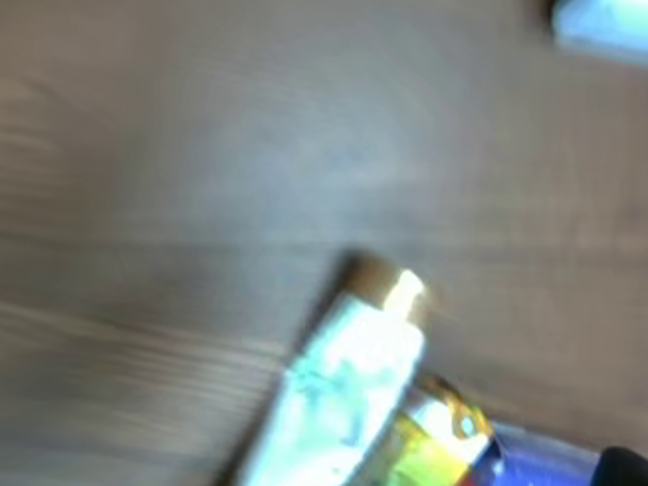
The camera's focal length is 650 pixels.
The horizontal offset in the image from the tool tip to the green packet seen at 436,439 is 10.0 centimetres right.
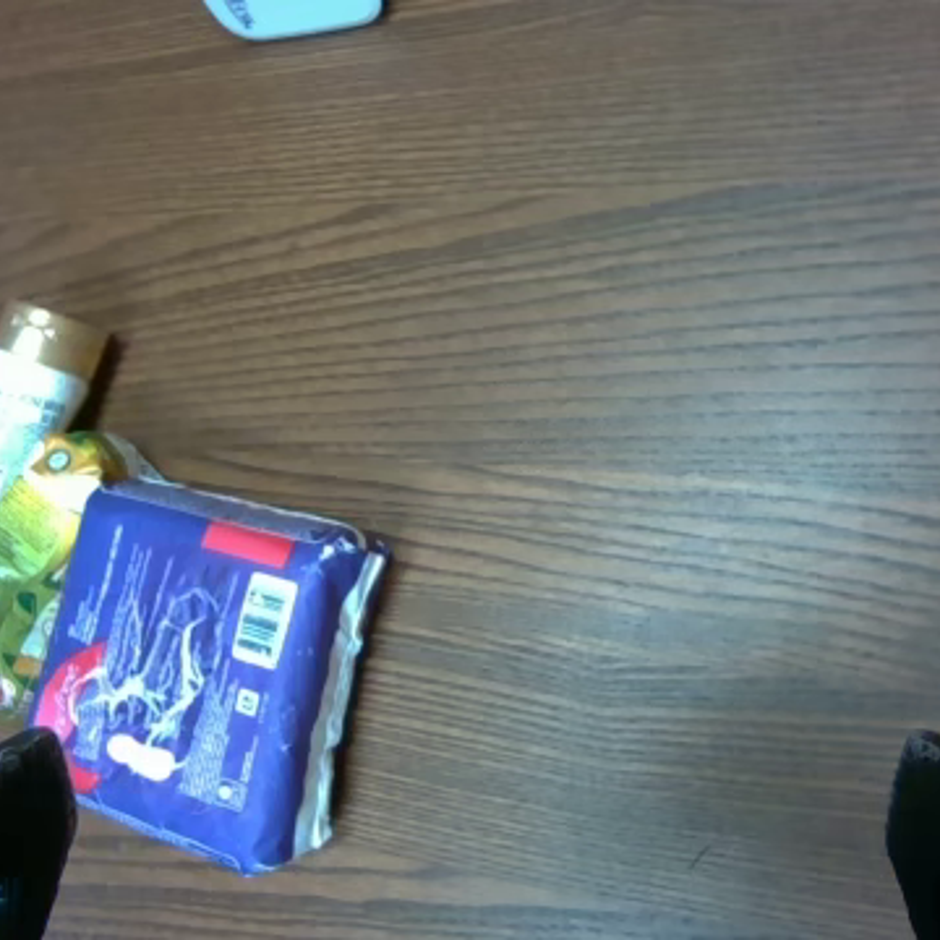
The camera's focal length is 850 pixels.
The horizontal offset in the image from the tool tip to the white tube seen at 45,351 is 20.1 centimetres left.
